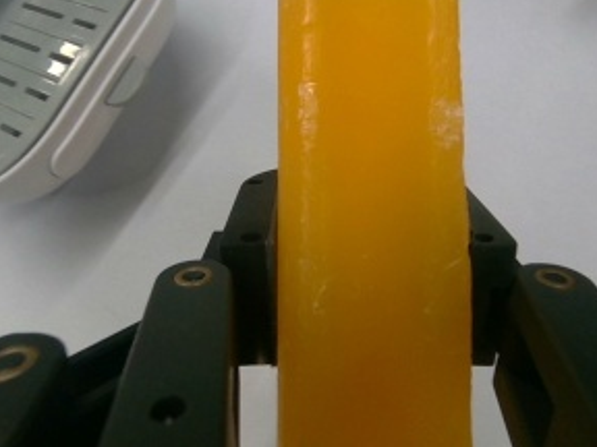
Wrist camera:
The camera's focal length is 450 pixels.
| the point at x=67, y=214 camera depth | 20.1 cm |
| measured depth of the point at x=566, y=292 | 7.1 cm |
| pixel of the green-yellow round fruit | not found |
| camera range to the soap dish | 17.9 cm |
